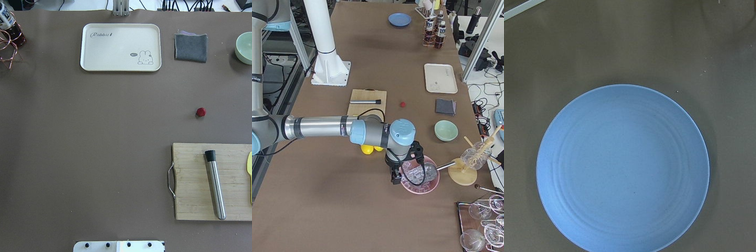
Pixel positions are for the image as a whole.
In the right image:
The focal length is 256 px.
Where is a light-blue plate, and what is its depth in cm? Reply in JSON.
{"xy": [622, 169], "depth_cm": 35.7}
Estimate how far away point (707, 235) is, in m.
0.354
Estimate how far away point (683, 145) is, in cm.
35.2
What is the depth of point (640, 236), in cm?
34.4
